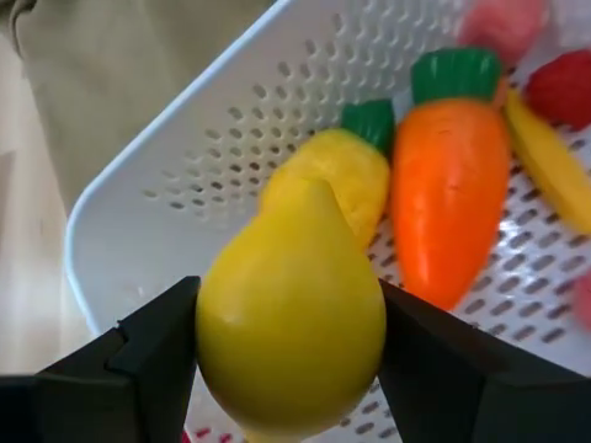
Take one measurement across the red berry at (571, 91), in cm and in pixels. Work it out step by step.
Physical size ≈ 2.6 cm
Edges: (553, 60), (590, 123)
Size in the image = √((590 - 553)² + (123 - 60)²) = 73 px
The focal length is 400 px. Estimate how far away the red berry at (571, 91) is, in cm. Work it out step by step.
Distance from the camera = focal length × physical size / size in the image = 400 × 2.6 / 73 = 14.2 cm
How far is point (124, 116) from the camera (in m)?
0.22
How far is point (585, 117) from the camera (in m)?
0.14
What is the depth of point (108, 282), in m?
0.14
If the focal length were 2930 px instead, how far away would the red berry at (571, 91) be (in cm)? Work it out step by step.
Distance from the camera = focal length × physical size / size in the image = 2930 × 2.6 / 73 = 104.4 cm
